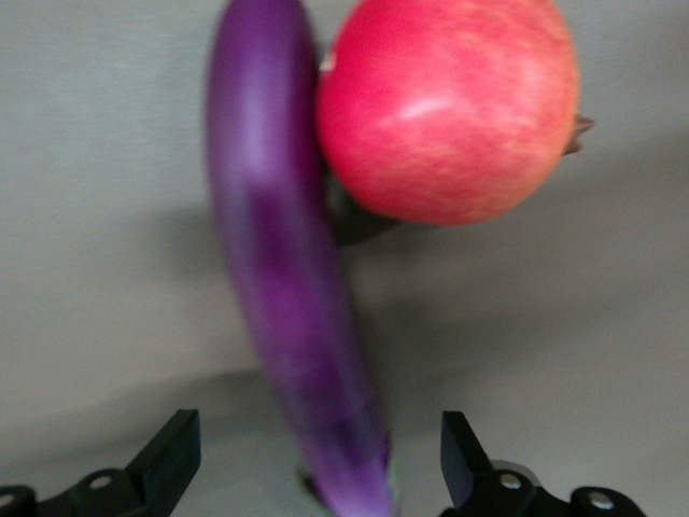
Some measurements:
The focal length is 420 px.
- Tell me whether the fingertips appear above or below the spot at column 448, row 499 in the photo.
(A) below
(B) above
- B
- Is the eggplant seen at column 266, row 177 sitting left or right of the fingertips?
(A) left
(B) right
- A
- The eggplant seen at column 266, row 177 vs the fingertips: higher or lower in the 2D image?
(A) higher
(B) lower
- A
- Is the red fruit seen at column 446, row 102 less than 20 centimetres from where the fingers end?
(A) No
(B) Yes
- B
